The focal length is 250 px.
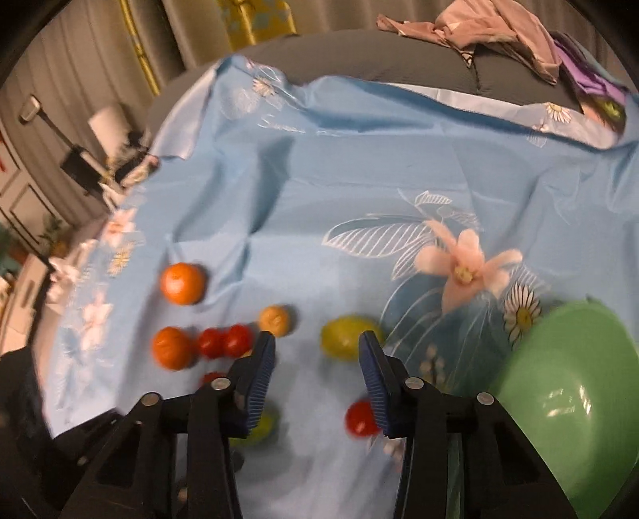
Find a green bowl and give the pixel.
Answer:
(578,399)

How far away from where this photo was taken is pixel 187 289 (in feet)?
0.72

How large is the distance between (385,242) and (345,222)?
47mm

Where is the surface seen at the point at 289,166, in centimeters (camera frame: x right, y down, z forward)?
(-4.3, -16.0, 33.8)

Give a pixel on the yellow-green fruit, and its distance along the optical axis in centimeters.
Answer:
[345,337], 16.8 centimeters

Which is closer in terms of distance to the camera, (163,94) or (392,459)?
(392,459)

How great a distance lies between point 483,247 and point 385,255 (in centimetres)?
10.7

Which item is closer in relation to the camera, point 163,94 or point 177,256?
point 177,256

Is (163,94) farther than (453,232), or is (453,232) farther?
(163,94)

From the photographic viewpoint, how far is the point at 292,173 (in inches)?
12.81

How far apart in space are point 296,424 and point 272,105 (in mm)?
492

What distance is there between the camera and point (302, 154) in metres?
0.36

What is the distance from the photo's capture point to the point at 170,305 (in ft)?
0.77

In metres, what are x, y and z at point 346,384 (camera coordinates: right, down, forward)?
(0.021, 0.084, 0.173)

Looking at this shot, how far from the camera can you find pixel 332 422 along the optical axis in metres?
0.16

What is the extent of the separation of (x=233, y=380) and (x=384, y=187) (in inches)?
10.73

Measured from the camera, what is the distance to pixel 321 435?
0.505ft

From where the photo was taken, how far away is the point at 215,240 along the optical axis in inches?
9.52

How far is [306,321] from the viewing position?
0.21 m
